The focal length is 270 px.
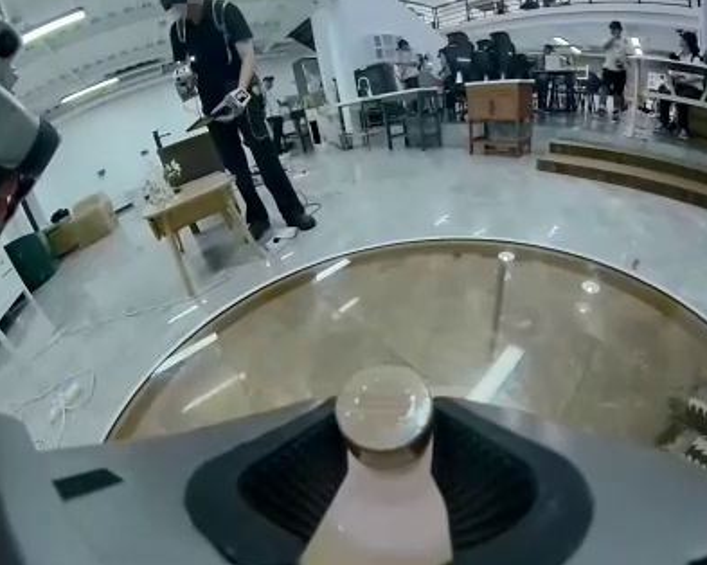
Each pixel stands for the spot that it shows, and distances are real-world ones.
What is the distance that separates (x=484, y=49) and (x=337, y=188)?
2.690 m

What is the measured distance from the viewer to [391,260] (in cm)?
37.1

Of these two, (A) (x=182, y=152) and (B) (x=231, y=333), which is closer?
(B) (x=231, y=333)

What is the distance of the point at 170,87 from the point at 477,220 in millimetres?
6254

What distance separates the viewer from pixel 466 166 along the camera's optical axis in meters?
2.194

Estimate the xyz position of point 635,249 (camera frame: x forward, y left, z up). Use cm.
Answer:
(81.4, -122.9, 12.8)

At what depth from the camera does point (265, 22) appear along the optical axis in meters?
3.937

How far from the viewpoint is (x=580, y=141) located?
5.538 feet

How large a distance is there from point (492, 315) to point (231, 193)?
128.3 centimetres

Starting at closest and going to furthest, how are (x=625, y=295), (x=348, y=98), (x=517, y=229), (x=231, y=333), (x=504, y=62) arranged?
(x=625, y=295), (x=231, y=333), (x=517, y=229), (x=504, y=62), (x=348, y=98)

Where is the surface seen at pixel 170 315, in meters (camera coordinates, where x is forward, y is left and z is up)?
(1.225, 0.893, -0.168)

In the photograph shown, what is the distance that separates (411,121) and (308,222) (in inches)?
101.46

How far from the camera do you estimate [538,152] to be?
2223mm

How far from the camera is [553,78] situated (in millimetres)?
2995

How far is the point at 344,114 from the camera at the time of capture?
401.8cm

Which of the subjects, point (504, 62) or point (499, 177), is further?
point (504, 62)

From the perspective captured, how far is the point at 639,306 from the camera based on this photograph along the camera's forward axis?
0.647 feet

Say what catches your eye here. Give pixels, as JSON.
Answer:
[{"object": "pale capped bottle", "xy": [371, 529]}]
